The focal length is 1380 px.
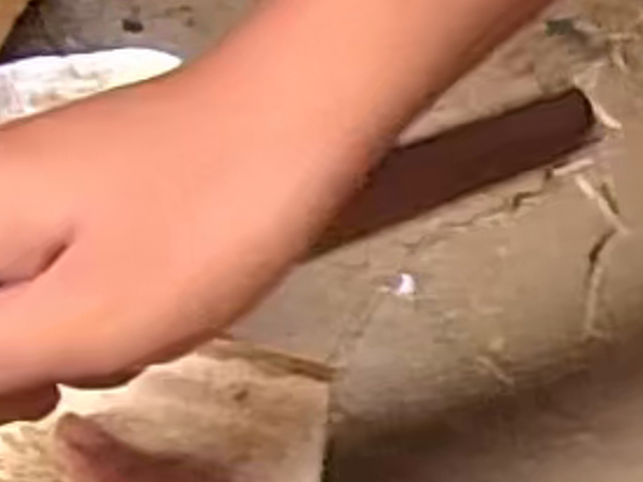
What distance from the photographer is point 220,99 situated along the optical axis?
0.303 metres

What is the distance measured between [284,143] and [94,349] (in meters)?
0.061

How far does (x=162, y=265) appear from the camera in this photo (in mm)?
300

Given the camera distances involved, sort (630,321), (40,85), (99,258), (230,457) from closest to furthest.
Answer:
(99,258)
(230,457)
(40,85)
(630,321)

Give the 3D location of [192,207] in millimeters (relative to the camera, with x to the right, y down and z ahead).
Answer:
(-28, -7, 300)

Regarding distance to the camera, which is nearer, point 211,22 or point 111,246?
point 111,246

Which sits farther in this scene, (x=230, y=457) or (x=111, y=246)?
(x=230, y=457)

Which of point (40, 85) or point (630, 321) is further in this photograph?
point (630, 321)

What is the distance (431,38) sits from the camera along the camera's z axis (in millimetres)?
301

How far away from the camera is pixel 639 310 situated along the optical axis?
599 mm

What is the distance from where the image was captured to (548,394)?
0.586m

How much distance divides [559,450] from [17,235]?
334 mm

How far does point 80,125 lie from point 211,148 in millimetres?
34

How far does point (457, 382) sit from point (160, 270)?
0.302 metres

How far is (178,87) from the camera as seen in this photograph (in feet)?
1.027

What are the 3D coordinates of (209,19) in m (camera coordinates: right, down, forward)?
(-0.051, -0.101, 0.626)

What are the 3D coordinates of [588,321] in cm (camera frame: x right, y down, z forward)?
(11.2, 3.4, 59.6)

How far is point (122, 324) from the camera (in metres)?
0.300

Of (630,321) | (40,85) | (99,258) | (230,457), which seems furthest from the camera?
(630,321)

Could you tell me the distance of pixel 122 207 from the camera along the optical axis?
0.299 m

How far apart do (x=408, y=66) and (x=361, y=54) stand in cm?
1.1

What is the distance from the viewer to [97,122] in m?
0.312

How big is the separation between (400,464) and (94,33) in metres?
0.232
